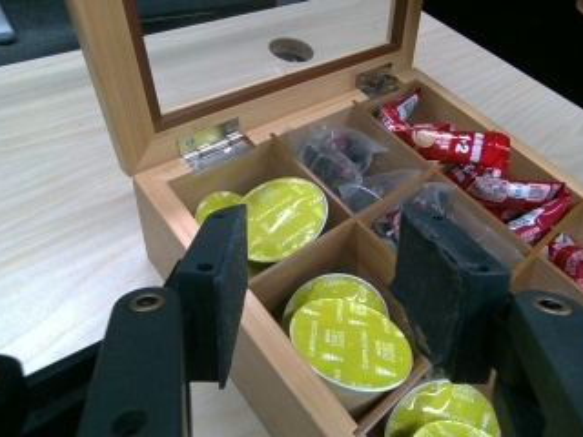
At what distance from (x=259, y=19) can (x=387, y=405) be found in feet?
1.456

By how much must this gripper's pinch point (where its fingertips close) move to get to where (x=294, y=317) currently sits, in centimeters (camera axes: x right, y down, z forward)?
(-0.8, 3.6, 6.2)

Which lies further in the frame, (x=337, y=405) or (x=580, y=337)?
(x=337, y=405)

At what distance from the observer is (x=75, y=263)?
23.7 cm

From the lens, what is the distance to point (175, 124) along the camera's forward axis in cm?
19.7

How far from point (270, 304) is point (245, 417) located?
63 millimetres

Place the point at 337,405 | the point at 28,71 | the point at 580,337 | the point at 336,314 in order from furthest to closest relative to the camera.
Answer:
the point at 28,71, the point at 336,314, the point at 337,405, the point at 580,337

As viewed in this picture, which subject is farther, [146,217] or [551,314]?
[146,217]

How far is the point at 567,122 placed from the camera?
433 mm

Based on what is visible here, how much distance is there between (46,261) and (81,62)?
21.1cm

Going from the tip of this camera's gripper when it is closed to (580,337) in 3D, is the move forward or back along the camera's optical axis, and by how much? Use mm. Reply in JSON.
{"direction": "back", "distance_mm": 52}

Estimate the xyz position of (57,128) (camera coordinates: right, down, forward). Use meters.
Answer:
(-0.180, -0.069, 0.302)

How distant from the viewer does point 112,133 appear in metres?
0.184

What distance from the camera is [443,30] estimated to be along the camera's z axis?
0.527 m

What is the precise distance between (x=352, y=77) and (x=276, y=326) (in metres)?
0.180

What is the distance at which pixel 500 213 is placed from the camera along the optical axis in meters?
0.253

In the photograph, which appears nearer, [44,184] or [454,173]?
[454,173]

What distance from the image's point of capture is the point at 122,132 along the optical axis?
0.594ft

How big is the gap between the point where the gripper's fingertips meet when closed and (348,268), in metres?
0.104

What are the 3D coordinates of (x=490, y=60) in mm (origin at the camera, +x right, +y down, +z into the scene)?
(250, -198, 494)

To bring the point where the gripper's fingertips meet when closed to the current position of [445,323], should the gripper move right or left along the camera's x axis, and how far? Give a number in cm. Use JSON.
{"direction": "right", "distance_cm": 2.3}

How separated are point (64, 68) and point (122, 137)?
228 millimetres

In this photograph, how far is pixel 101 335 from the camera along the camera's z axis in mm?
214

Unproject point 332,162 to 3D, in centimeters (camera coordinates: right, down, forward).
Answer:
(2.4, -3.2, 22.8)

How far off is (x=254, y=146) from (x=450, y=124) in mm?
155

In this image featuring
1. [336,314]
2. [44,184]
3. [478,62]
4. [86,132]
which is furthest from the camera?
[478,62]

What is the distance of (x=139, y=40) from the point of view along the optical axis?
0.165 m
